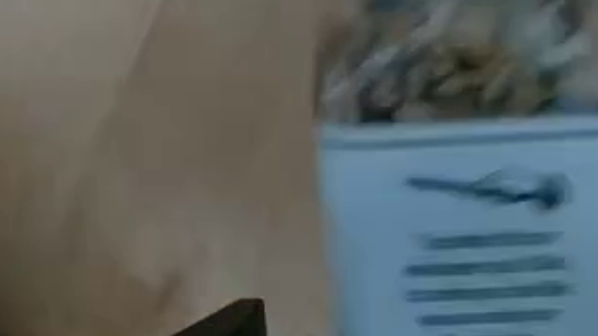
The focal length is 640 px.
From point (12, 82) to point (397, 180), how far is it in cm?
8.3

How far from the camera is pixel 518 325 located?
8.1 cm

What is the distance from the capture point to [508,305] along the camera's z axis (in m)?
0.080

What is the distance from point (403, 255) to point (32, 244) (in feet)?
0.288

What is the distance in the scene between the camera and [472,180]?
0.075 meters

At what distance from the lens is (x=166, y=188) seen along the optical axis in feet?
0.422

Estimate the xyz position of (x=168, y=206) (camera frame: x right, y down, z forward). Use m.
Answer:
(-0.025, 0.008, 0.130)

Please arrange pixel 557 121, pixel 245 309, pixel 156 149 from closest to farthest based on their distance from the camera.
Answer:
1. pixel 557 121
2. pixel 245 309
3. pixel 156 149

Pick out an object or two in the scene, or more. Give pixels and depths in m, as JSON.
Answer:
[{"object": "spice jar", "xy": [504, 309], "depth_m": 0.080}]

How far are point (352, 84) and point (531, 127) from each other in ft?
0.073

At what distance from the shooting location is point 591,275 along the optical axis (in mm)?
79

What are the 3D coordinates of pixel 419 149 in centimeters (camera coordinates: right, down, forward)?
(1.4, -0.2, 7.5)

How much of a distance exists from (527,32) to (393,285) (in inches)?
1.40

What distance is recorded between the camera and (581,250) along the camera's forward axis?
7.7cm

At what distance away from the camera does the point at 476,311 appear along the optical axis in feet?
0.265

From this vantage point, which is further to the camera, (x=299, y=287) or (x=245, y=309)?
(x=299, y=287)

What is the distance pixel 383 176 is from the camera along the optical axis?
77 millimetres

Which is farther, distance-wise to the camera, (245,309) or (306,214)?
(306,214)
